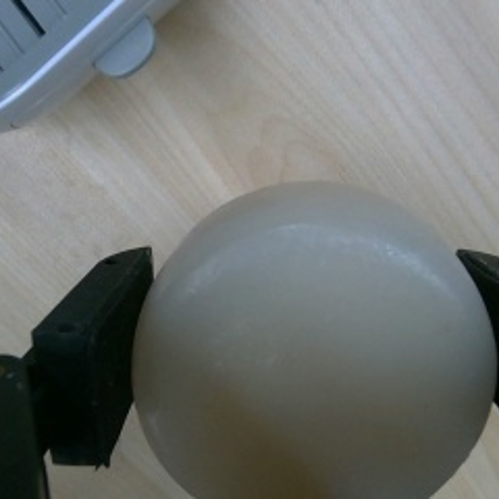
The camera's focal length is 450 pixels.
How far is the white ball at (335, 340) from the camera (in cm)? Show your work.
Physical size ≈ 6.0 cm
Endpoints: (136, 340), (491, 340)
Apparent size = 491 − 136 = 355 px
Depth = focal length × physical size ÷ apparent size = 450 × 6.0 ÷ 355 = 7.6 cm
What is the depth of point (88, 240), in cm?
18.7
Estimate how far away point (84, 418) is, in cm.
6.9
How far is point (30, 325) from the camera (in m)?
0.195
